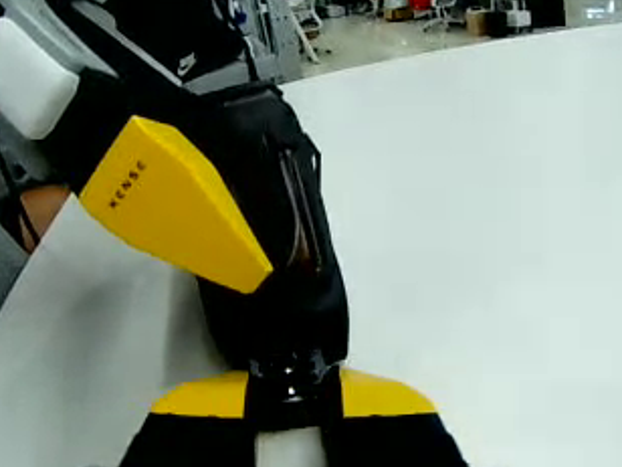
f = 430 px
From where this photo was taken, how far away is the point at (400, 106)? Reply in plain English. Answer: 35.2 cm from the camera.
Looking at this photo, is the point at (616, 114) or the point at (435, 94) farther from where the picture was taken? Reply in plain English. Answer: The point at (435, 94) is farther.
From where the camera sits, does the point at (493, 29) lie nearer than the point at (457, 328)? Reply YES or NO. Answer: NO
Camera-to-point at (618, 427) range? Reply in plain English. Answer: It's 9.1 cm away.
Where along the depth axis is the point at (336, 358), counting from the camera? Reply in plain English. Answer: I'd say 13.5 cm.
